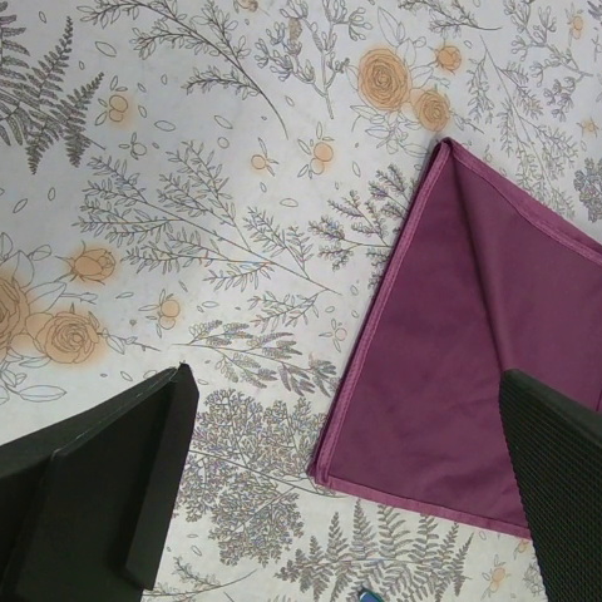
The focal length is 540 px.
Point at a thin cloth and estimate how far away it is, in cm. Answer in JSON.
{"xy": [502, 287], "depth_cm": 40.2}
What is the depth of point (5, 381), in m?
0.263
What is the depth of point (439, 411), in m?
0.385
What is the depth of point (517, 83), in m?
0.397
